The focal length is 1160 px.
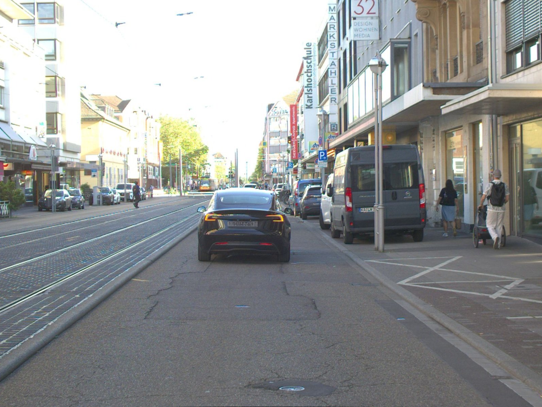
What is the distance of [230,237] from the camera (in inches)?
866

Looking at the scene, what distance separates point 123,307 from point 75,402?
19.6ft

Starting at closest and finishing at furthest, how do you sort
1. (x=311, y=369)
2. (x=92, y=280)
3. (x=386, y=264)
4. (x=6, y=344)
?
(x=311, y=369) → (x=6, y=344) → (x=92, y=280) → (x=386, y=264)

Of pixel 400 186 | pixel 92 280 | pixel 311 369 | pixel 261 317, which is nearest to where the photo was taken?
pixel 311 369

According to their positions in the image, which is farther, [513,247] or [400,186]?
[400,186]

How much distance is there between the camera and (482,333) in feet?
37.6

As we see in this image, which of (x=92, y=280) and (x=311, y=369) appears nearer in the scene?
(x=311, y=369)

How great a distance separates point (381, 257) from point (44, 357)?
13884mm

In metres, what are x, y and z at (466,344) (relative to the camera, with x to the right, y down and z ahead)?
(1.87, 1.33, 11.12)

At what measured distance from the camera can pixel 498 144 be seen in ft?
99.8

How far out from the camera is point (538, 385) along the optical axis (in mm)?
8728

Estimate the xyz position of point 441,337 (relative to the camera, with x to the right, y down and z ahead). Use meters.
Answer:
(1.69, 1.32, 11.49)

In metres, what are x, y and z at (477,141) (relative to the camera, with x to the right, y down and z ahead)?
(5.90, -1.74, 33.26)

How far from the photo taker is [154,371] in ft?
31.1

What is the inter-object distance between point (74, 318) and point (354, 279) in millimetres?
7280

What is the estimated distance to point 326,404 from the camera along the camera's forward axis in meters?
8.03

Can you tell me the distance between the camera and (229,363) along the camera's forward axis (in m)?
9.77

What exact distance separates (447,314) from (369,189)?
15.7 m

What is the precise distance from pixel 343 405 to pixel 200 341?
3.34 meters

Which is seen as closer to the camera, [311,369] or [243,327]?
[311,369]

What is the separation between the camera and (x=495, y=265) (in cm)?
2026

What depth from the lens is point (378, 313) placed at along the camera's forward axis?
13.7 meters

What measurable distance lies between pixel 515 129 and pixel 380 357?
1991 centimetres
